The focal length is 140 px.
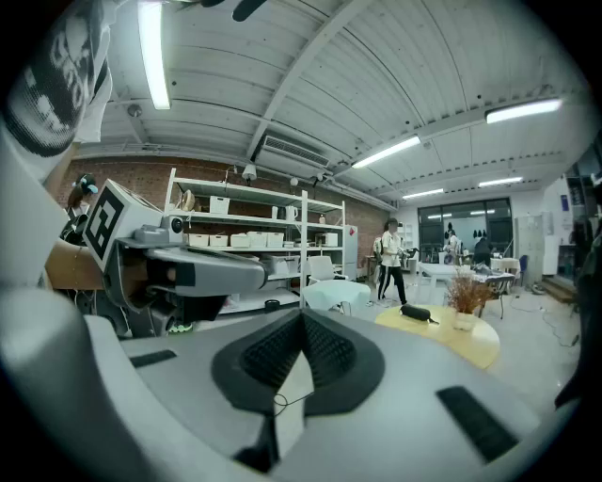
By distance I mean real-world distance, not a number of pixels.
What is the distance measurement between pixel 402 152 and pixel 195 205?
3.725 meters

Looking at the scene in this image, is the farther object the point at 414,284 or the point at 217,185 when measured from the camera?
the point at 414,284

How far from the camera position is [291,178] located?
2838 millimetres

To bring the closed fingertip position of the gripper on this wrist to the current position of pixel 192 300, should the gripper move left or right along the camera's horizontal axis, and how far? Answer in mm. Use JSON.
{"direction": "left", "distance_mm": 113}

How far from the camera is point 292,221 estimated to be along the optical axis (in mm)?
2235

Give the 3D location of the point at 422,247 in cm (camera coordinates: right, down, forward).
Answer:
(450.9, 37.5, 428.5)

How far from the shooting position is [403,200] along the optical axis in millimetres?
4767

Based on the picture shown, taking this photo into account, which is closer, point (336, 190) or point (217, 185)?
point (217, 185)

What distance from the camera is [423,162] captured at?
2321 millimetres

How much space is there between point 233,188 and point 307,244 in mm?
1486

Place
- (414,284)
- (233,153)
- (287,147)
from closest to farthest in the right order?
(287,147) → (233,153) → (414,284)

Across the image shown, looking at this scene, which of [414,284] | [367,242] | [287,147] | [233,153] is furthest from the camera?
[367,242]

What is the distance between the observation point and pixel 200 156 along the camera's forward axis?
6.355 feet

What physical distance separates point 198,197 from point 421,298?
449.8 cm

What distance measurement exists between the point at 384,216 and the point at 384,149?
12.921ft

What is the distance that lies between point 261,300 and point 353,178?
360.3cm

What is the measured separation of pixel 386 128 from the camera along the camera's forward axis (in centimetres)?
171.3

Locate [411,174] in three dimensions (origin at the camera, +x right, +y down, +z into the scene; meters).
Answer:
(2.842, -1.597, 2.922)

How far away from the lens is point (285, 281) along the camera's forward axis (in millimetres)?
2773

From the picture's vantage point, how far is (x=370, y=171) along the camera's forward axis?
311.0 centimetres

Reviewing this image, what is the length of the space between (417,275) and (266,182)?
18.233 ft

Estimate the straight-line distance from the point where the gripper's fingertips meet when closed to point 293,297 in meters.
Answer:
2.435

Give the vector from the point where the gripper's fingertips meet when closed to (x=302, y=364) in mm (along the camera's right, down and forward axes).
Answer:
(24, 1112, 930)

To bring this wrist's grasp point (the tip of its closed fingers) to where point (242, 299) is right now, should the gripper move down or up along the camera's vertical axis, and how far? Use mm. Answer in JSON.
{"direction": "down", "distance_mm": 922}

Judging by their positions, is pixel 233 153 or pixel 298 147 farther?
pixel 233 153

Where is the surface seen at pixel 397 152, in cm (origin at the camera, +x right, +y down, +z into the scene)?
(191.8, -166.4, 225.0)

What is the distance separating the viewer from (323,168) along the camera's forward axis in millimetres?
2719
